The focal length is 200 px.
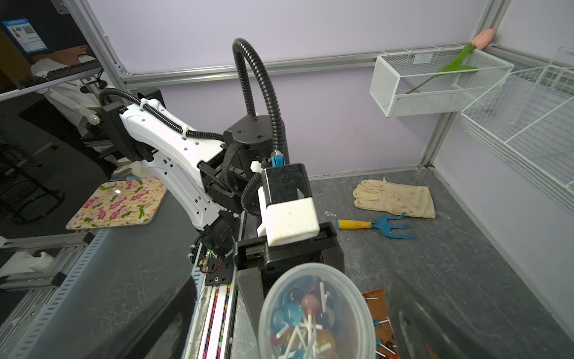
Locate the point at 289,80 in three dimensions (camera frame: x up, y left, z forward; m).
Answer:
(0.263, -0.004, 0.603)

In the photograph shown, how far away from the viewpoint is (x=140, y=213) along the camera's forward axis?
2.350 ft

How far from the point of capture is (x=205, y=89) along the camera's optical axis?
60.2cm

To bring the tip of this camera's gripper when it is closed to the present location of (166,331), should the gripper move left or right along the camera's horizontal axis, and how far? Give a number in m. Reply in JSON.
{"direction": "left", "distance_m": 0.048}

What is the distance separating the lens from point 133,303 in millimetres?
520

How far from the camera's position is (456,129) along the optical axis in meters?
0.683

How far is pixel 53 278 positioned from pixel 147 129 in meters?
0.595

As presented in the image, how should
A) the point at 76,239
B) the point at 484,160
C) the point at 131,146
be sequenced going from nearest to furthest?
1. the point at 131,146
2. the point at 484,160
3. the point at 76,239

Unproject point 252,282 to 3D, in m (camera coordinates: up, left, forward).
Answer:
(-0.086, 0.031, 0.173)

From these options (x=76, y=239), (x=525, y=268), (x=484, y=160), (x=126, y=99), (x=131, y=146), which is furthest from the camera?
(x=76, y=239)

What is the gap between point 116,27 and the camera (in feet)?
1.671

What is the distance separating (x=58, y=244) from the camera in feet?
2.150

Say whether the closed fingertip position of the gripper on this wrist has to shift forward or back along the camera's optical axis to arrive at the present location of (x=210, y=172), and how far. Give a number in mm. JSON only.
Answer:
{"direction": "forward", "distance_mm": 199}

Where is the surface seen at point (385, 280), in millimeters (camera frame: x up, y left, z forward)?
(-252, -248, 514)

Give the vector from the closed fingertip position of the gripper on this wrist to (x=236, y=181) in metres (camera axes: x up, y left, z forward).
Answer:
(0.042, 0.067, 0.163)

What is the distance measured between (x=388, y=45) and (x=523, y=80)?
0.309 meters

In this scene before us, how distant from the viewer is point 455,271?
1.695 feet

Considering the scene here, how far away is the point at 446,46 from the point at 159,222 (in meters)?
1.018

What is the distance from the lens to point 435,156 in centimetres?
78.7

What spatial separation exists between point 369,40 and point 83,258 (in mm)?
1043

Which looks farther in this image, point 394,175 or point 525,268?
point 394,175

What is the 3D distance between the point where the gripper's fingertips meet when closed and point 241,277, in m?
0.098

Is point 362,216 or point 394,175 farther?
point 394,175

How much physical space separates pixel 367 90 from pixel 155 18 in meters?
0.609

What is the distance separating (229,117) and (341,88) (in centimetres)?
36.8

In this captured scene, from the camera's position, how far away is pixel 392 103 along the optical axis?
50.0 cm

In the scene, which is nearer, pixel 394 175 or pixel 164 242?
pixel 164 242
